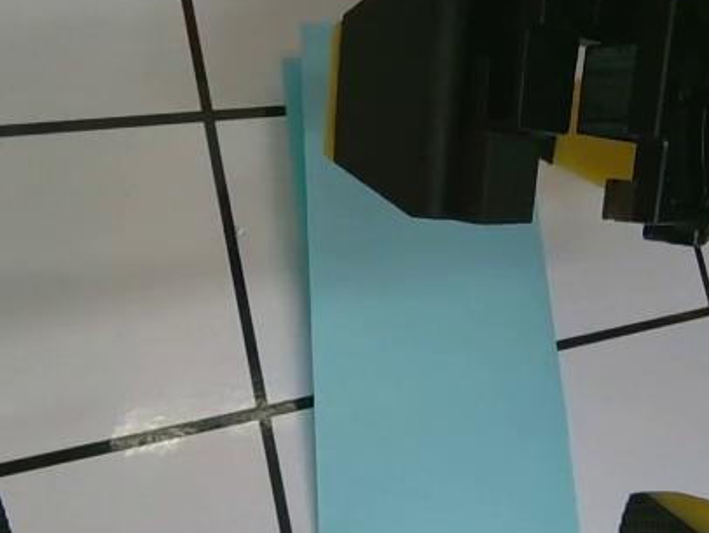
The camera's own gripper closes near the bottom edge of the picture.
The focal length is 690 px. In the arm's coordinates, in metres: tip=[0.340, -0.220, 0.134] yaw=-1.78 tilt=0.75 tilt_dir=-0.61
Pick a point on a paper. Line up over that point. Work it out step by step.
Paper: pixel (439, 408)
Going straight down, the gripper lands at: (169, 469)
Offset right in the image ≈ 0.092 m
Offset up in the image ≈ 0.020 m
Image right, in the arm's axes = (cos(yaw), sin(yaw)) = (cos(-1.78), sin(-1.78)) = (-0.208, -0.978)
Image up, in the arm's axes = (-sin(yaw), cos(yaw)) = (0.978, -0.208)
Move = offset right × image right + offset up × image up = 0.092 × (-0.208, -0.978) + 0.020 × (0.978, -0.208) = (0.000, -0.094) m
Target = tip + move = (0.340, -0.220) + (0.000, -0.094) = (0.340, -0.314) m
Distance to move = √(0.000² + (-0.094)²) = 0.094 m
Already lined up (within 0.02 m)? 0.094 ≥ 0.02, so no
